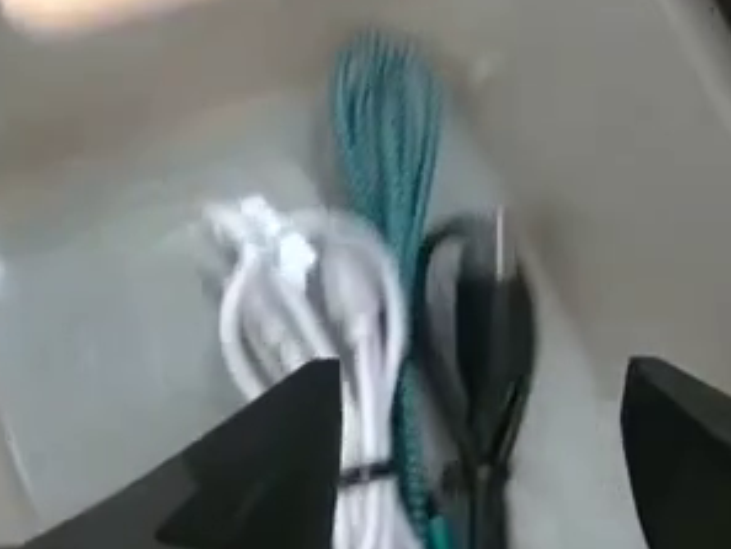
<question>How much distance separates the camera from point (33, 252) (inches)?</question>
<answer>7.1 in</answer>
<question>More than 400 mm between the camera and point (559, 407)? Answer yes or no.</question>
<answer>No</answer>
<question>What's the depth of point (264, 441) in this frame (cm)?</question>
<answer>8.0 cm</answer>
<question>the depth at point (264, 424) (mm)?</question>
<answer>85 mm</answer>
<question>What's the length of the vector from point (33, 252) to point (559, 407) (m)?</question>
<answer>0.125 m</answer>
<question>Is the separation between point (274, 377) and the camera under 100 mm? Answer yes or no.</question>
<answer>No</answer>
